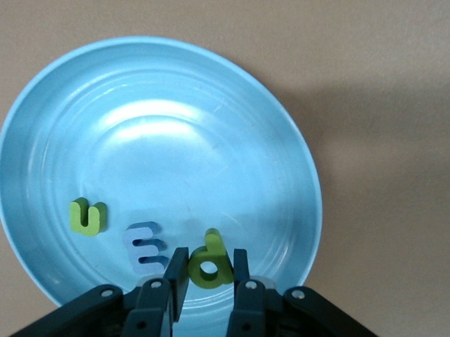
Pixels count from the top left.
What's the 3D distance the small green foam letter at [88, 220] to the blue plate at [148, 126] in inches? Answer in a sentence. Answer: The 3D distance between the small green foam letter at [88, 220] and the blue plate at [148, 126] comes to 3.2 in.
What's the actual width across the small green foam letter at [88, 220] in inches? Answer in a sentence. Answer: Side to side, the width of the small green foam letter at [88, 220] is about 1.0 in.
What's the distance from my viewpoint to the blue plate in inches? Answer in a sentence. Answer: The distance between the camera and the blue plate comes out to 6.7 in.
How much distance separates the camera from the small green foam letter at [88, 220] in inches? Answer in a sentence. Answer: The z-distance from the camera to the small green foam letter at [88, 220] is 7.5 in.
